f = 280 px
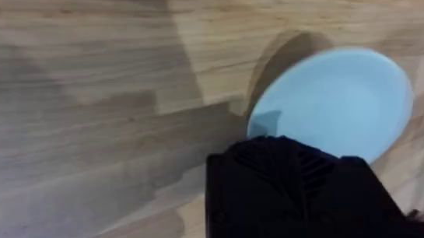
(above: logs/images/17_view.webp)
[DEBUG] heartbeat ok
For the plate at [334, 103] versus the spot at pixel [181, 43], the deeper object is the plate at [334, 103].
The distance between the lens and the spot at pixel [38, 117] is 12 centimeters.
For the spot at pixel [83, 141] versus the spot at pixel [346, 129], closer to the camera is the spot at pixel [83, 141].
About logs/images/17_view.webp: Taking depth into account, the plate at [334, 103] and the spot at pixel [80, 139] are 17 centimeters apart.
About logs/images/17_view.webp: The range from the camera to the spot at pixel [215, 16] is 15 centimeters.
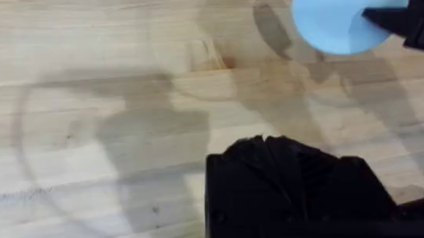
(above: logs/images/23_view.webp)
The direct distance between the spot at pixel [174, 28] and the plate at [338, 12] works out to 21 centimeters.
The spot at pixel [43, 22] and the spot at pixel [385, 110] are 58 centimeters apart.
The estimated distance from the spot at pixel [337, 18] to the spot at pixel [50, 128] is 38 centimeters.
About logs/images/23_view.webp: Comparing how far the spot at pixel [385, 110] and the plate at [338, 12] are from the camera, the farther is the spot at pixel [385, 110].
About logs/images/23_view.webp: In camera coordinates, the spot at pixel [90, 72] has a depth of 38 centimeters.
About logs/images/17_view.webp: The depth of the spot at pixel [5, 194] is 12 centimeters.
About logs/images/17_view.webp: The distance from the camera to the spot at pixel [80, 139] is 13 centimeters.
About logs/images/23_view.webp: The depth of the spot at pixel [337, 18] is 33 centimeters.
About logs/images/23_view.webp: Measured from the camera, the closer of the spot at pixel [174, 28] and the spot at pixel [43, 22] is the spot at pixel [43, 22].
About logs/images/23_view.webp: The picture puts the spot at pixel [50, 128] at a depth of 36 centimeters.
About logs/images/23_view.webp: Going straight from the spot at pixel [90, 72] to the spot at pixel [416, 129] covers 60 centimeters.
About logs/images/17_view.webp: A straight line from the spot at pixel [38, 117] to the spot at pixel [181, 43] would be 7 centimeters long.
